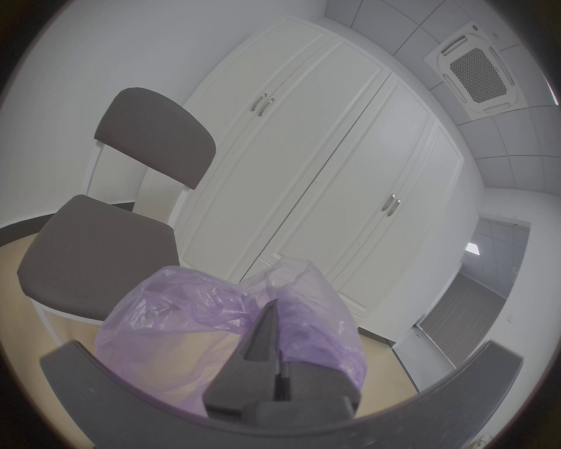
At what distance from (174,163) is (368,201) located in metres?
0.811

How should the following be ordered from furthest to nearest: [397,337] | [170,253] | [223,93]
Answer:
1. [397,337]
2. [223,93]
3. [170,253]

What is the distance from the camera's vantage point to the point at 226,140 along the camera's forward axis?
2.063ft

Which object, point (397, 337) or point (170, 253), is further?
point (397, 337)

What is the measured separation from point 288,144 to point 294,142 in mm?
29

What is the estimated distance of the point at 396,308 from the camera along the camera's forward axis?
54.56 inches

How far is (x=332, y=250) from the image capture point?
71.8cm

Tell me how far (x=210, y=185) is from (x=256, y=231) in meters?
0.314

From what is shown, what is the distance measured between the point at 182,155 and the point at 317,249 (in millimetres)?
672

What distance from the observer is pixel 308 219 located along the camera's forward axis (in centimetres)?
69.1

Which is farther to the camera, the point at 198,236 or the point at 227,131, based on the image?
the point at 198,236

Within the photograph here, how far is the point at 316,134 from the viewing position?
0.616 metres

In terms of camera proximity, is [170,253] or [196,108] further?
[196,108]

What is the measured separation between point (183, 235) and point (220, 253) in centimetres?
22.8

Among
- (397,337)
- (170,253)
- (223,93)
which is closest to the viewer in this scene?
(170,253)

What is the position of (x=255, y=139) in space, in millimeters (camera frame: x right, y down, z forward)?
(-113, -389, 627)

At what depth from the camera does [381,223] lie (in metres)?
0.686

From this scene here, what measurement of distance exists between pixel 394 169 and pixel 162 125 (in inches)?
38.31

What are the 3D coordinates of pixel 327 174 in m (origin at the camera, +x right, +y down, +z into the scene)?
(0.216, -0.230, 0.650)

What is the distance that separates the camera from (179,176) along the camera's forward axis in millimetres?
431

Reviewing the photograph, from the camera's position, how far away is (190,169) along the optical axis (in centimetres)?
44.3

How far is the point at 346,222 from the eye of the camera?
69.0 centimetres

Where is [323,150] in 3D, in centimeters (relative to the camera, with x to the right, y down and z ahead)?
(19.4, -33.5, 63.0)
